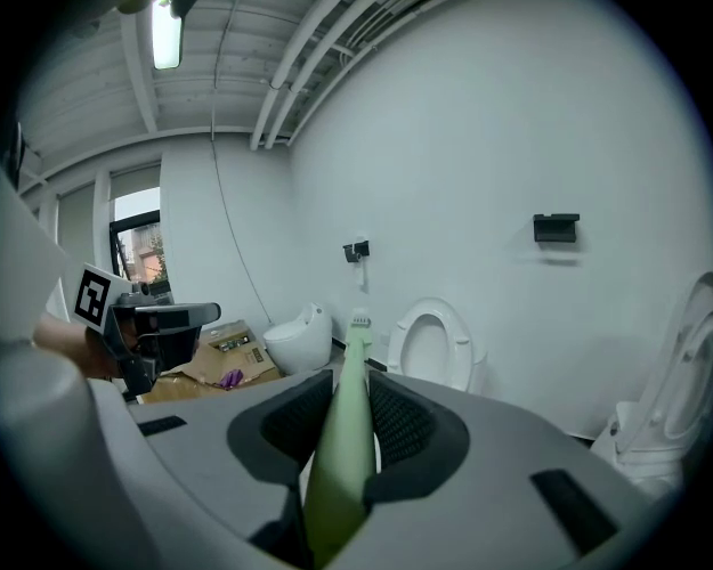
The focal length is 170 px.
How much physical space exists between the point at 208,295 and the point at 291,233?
1.20 metres

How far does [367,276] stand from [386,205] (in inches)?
20.74

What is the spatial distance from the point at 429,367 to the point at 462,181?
847 millimetres

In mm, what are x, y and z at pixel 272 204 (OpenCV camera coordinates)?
(-1017, -978, 1855)

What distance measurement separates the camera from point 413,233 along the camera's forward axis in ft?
3.07

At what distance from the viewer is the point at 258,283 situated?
181.9 cm

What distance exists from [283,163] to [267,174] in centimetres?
28.2

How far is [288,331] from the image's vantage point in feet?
4.90

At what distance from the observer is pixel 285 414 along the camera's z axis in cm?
6.2

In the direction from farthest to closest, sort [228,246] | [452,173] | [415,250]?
1. [228,246]
2. [415,250]
3. [452,173]

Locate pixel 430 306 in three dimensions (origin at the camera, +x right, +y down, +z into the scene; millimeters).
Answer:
(279, 79, 618)

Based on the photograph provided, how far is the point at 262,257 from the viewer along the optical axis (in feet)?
6.03

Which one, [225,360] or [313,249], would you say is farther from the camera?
[313,249]

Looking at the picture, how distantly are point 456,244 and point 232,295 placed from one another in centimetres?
207.1

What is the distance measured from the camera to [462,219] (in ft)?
2.35

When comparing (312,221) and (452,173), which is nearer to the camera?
(452,173)

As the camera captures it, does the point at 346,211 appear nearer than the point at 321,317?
Yes

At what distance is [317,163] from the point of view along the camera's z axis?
4.792 ft

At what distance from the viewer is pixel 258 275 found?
181.7cm

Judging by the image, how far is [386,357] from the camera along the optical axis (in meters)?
1.35

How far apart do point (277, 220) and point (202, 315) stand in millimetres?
2077

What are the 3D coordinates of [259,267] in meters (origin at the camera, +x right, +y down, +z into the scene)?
(-1.112, -0.206, 1.819)

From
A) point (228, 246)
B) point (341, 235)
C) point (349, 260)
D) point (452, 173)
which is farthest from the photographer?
point (228, 246)
